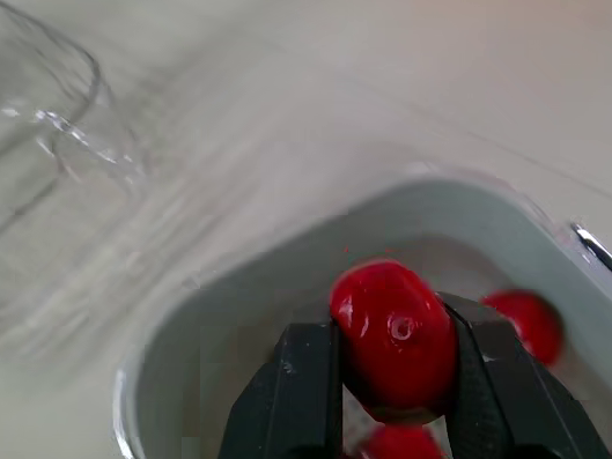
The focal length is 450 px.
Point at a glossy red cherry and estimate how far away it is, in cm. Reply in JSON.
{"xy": [396, 323], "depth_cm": 7.7}
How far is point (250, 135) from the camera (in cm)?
28.2
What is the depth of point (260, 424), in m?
0.061
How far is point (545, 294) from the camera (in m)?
0.155
